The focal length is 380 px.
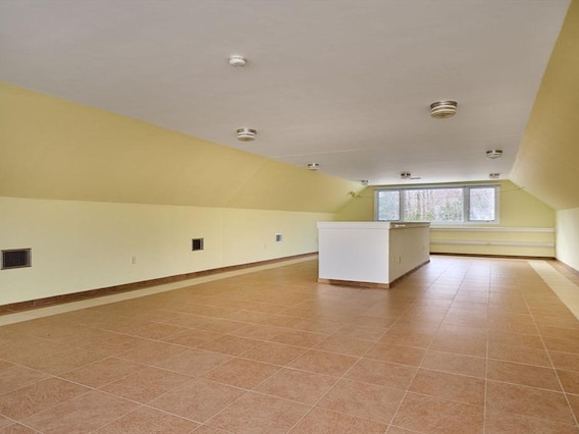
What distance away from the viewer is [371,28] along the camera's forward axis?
7.84 ft

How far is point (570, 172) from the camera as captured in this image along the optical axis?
548 centimetres

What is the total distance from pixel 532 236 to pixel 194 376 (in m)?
10.8

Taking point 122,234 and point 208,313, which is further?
point 122,234

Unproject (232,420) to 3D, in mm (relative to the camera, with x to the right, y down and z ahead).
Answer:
(-324, 1169, 2212)

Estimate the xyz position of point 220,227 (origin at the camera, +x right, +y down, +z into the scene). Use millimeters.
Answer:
(-1434, 223, 8036)

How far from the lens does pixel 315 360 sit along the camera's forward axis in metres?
3.12

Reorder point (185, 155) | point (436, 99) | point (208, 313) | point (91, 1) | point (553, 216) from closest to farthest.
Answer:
point (91, 1) < point (436, 99) < point (208, 313) < point (185, 155) < point (553, 216)

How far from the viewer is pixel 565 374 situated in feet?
9.16

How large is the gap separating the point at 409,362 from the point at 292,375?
3.18 ft

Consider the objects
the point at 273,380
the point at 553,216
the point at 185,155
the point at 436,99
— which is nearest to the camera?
the point at 273,380

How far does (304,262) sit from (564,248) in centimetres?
621

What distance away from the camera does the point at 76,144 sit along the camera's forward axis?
14.8ft

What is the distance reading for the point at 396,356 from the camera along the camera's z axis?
320 centimetres

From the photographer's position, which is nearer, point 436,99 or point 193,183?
point 436,99

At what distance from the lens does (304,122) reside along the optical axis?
4705 millimetres

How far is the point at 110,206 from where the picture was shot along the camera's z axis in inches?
230

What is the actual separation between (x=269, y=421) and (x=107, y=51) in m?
2.68

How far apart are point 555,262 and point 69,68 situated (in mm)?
11149

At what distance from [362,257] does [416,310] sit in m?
1.83

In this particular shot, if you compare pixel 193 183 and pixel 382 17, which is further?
pixel 193 183

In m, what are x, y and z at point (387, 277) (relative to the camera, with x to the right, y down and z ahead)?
(1.61, 0.99, 6.25)

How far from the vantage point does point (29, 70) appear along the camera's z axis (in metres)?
3.08
